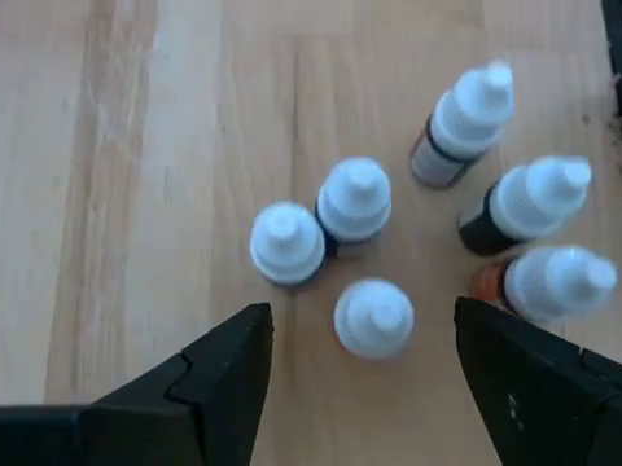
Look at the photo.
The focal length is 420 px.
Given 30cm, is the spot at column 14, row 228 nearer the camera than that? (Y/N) Y
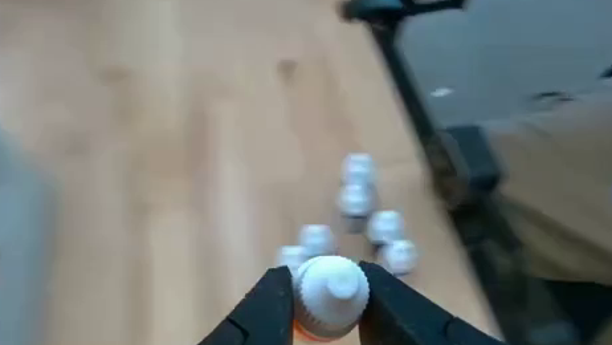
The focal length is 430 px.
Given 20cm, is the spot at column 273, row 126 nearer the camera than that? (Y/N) N
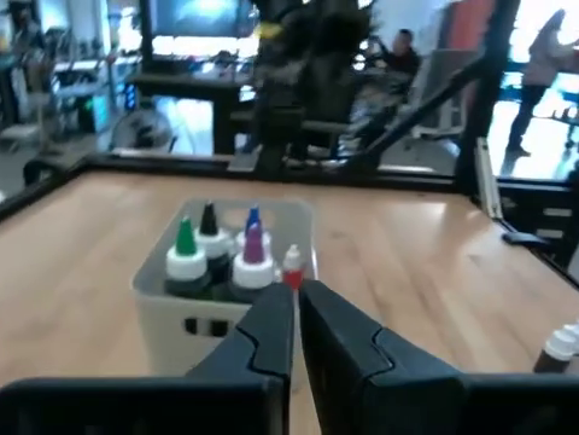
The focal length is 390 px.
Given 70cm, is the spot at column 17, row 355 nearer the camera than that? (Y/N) Y
